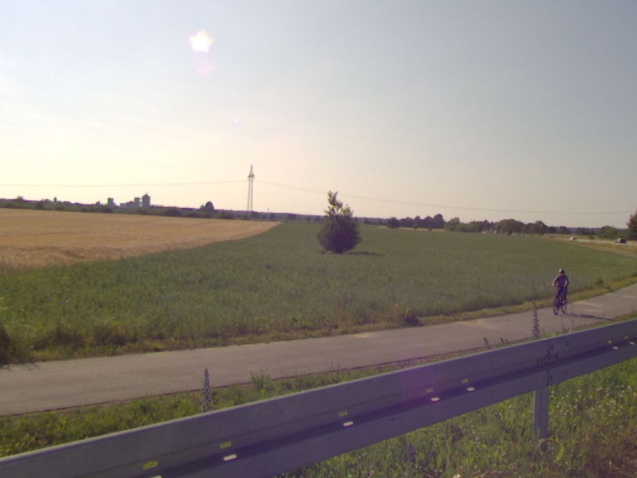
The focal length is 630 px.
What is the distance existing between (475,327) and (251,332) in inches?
297

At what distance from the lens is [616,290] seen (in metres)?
39.6

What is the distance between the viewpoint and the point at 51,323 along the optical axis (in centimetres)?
1214

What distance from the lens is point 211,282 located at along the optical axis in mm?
22785

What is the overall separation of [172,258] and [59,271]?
46.3ft

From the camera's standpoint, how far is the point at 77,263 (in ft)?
95.4

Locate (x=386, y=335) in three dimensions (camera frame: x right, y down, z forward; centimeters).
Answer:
(177, 240, 1658)

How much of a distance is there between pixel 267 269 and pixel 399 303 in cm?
1485

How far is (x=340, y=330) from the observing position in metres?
16.8

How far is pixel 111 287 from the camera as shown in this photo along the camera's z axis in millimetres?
21067

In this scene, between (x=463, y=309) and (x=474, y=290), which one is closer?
(x=463, y=309)

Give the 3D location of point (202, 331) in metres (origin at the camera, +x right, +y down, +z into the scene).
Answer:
(-2.65, 2.01, 14.40)

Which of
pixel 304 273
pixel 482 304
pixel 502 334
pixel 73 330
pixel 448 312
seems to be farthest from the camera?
pixel 304 273

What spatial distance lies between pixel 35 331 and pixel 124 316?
3086 millimetres

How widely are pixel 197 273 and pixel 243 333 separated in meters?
13.7

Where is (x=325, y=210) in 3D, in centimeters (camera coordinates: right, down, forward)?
(82, -312, 7022)

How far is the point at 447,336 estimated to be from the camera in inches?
665

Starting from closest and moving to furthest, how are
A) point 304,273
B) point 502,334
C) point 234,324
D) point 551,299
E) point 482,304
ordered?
point 234,324 → point 502,334 → point 482,304 → point 551,299 → point 304,273

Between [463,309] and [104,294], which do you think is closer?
[104,294]

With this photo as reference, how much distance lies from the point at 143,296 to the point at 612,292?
96.7 feet

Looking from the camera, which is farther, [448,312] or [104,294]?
[448,312]

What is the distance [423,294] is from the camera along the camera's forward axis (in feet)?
81.8

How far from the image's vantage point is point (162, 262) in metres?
34.9
